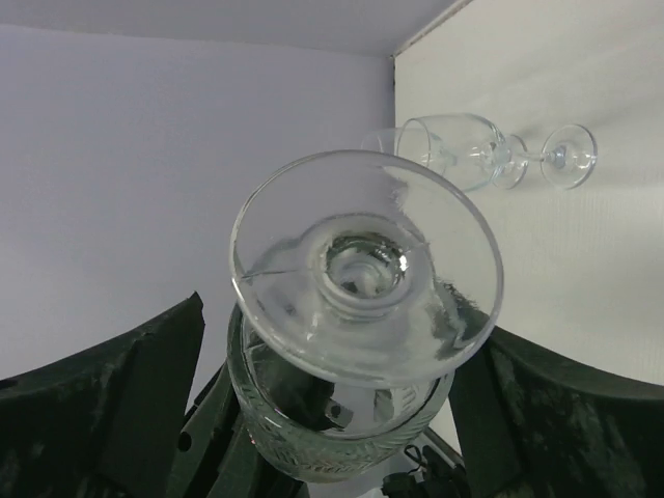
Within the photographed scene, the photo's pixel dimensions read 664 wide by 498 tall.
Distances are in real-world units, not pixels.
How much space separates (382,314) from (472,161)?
0.347 meters

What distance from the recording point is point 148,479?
10.4 cm

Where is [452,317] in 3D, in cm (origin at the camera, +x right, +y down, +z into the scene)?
(2.7, 1.5, 9.1)

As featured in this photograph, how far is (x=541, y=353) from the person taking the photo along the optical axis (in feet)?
0.296

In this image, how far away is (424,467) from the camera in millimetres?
745

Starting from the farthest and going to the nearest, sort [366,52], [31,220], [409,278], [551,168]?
[366,52] → [31,220] → [551,168] → [409,278]

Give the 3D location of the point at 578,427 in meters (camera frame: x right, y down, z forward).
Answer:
(0.037, 0.027, 0.062)

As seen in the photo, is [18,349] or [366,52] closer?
[18,349]

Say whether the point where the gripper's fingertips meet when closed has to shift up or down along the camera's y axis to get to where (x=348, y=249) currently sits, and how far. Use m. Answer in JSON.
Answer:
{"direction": "up", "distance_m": 0.020}

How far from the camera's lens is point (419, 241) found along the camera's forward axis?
0.333ft

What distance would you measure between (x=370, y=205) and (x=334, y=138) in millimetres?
763

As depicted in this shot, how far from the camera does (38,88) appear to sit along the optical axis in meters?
0.667

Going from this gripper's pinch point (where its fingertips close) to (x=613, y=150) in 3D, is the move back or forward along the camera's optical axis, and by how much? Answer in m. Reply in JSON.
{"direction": "forward", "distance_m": 0.246}

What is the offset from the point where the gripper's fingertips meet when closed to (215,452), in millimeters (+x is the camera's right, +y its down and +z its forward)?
(-53, 80, 50)

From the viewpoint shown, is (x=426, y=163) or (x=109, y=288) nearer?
(x=426, y=163)

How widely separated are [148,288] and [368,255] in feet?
2.452

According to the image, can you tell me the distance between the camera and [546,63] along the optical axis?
1.528 ft

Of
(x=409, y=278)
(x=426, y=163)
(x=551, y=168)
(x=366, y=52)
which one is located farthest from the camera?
(x=366, y=52)

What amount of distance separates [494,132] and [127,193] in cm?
62.4

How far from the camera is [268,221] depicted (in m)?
0.096

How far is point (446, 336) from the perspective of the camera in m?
0.088

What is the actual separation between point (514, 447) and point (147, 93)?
80.2 centimetres

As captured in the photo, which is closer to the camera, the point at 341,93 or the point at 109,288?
the point at 109,288

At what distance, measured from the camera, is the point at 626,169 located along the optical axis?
15.17 inches

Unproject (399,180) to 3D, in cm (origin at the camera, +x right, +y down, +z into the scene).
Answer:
(1.7, -1.9, 10.6)

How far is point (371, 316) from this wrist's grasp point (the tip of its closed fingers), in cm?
6.0

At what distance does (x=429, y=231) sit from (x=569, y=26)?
469 mm
